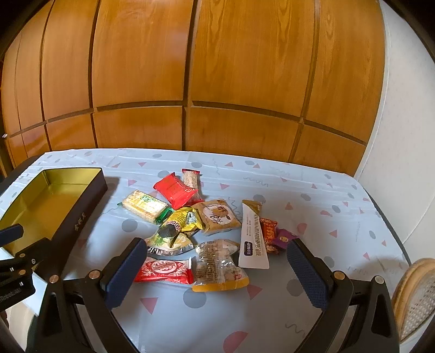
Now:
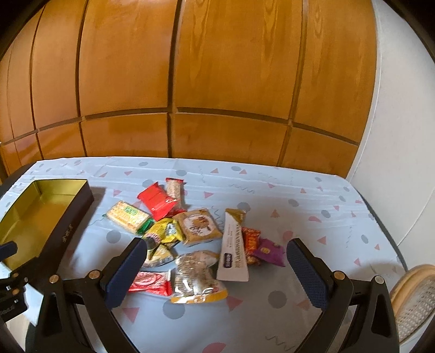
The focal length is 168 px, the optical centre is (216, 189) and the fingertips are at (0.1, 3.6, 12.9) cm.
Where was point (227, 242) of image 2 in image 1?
[247, 231]
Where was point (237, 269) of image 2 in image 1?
[258, 256]
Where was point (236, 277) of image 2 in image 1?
[257, 265]
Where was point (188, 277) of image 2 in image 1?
[210, 264]
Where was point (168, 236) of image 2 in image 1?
[188, 225]
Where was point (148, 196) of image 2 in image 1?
[165, 186]
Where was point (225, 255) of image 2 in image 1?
[246, 243]
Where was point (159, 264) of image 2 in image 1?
[179, 252]
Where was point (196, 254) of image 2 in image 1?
[218, 242]
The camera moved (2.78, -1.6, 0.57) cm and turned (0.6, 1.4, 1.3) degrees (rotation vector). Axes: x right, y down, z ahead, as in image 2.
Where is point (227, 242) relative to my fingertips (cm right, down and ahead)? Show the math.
Match in image 1: (247, 231)
Lens distortion: small
Without the rotation = (247, 231) rotated by (-0.6, -1.4, -1.3) degrees = (244, 232)
Shift in x = 244 − 227 = 17 px
Pixels from centre = 244 − 216 = 28 px
Depth = (focal length × move right − pixels from centre × move ahead) ÷ shift = (168 × 2.78 − 28 × 0.57) ÷ 17 = (467.04 − 15.96) ÷ 17 = 451.08 ÷ 17 = 26.5 cm
Right of the camera ≈ 1.8 cm
Down from the camera ≈ 8.6 cm
Offset = (right, down, depth) − fingertips = (1.8, 8.6, 26.5) − (0.1, 3.6, 12.9) = (1.7, 5.0, 13.6) cm
Between the fingers? no
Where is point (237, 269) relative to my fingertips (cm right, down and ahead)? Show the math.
Match in image 1: (258, 256)
Lens distortion: too large to triangulate
Depth ≈ 22.7 cm
Right of the camera ≈ 3.2 cm
Down from the camera ≈ 11.7 cm
Offset = (right, down, depth) − fingertips = (3.2, 11.7, 22.7) − (0.1, 3.6, 12.9) = (3.1, 8.1, 9.8) cm
Between the fingers? no
